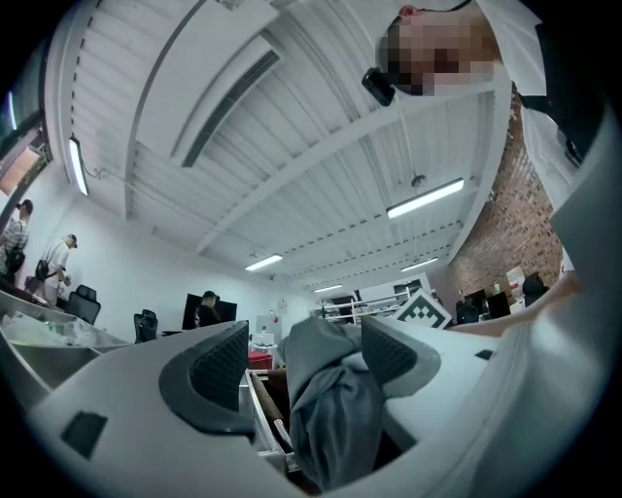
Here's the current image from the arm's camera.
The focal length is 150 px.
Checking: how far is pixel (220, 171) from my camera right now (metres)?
Approximately 1.61 m.
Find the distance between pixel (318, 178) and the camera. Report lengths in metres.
Approximately 1.87 m.
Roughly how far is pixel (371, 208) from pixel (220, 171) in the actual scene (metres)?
Around 2.42 m, point to point.
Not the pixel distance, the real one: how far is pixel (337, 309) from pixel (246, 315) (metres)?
3.10 m
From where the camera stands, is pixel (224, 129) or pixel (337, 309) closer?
Pixel (224, 129), it seems.
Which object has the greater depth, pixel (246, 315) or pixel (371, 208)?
Pixel (246, 315).
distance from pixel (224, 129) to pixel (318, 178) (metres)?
~1.27 m
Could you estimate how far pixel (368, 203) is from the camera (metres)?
Maybe 2.32 m.
